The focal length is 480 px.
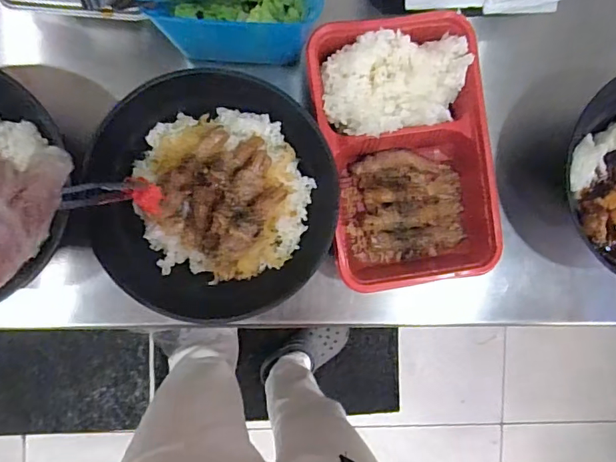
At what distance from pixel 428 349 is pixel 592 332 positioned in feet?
1.833

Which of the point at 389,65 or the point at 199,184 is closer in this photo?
the point at 199,184

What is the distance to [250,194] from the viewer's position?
1.178 feet

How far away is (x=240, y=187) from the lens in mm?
356

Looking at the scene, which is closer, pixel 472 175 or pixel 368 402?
pixel 472 175

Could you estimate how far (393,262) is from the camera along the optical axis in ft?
1.434

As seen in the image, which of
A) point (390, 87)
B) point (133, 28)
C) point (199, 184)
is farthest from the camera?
point (133, 28)

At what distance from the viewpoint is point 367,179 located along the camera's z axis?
435 mm

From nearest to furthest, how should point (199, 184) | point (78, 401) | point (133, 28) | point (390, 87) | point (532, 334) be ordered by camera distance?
1. point (199, 184)
2. point (390, 87)
3. point (133, 28)
4. point (78, 401)
5. point (532, 334)

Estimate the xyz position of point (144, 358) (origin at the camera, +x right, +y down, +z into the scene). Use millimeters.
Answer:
(-396, 308, 1185)

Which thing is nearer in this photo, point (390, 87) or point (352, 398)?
point (390, 87)

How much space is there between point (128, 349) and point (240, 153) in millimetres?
969

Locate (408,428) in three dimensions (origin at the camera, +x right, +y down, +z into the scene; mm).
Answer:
(260, 513, 1236)

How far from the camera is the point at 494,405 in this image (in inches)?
49.83

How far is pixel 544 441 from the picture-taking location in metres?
1.275

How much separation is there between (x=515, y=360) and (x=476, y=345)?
0.138m

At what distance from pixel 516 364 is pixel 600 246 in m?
1.030

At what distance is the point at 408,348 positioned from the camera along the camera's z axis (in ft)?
4.076

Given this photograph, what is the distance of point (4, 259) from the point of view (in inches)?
8.73

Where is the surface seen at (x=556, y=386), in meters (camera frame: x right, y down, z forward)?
(0.720, 0.451, 1.367)

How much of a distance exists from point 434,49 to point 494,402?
1130 millimetres

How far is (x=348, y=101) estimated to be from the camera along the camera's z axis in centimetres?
39.5

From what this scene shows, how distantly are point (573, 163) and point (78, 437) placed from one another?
48.40 inches
